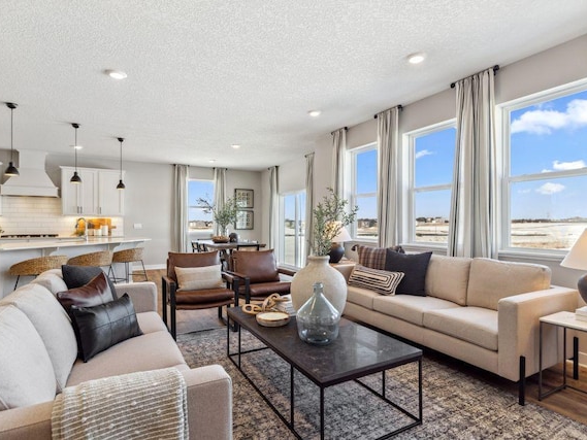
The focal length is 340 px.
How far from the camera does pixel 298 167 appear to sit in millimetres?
8397

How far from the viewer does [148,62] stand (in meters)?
3.36

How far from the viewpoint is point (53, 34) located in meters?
2.89

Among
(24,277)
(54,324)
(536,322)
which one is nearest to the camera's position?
(54,324)

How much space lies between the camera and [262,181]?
410 inches

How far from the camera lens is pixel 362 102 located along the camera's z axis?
4.56m

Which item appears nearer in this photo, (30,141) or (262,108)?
(262,108)

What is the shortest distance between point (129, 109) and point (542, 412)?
5409mm

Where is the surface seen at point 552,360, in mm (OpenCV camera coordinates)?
(1956, 1059, 2555)

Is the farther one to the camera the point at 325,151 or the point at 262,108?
the point at 325,151

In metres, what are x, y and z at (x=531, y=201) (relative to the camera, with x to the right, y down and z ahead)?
(2.44, -0.19, 3.47)

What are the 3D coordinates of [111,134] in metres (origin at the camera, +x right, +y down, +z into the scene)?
(-3.20, -1.51, 6.12)

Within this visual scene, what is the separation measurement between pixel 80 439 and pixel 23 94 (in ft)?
15.3

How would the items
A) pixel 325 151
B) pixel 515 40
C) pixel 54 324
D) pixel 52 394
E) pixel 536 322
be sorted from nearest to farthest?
1. pixel 52 394
2. pixel 54 324
3. pixel 536 322
4. pixel 515 40
5. pixel 325 151

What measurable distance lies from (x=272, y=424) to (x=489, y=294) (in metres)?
2.17

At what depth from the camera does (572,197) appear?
3.15 meters

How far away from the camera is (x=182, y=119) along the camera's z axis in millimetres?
5202

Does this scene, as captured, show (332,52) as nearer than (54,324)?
No

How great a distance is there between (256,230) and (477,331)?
8236 mm

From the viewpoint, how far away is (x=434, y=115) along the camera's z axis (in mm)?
4309

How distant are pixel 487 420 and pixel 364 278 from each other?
189 centimetres

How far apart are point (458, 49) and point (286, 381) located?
10.7 feet

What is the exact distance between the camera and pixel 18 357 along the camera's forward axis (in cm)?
125
